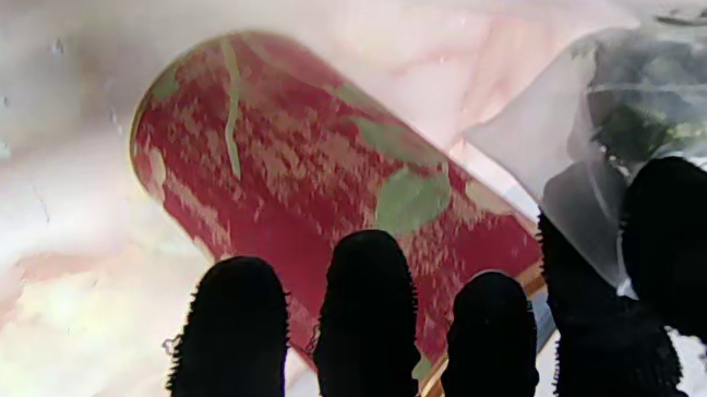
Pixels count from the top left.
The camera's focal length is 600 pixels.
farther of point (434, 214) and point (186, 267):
point (186, 267)
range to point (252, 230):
9 inches
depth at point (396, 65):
14 inches
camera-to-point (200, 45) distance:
11 inches
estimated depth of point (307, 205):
8 inches
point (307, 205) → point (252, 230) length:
1 inch
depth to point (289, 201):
9 inches
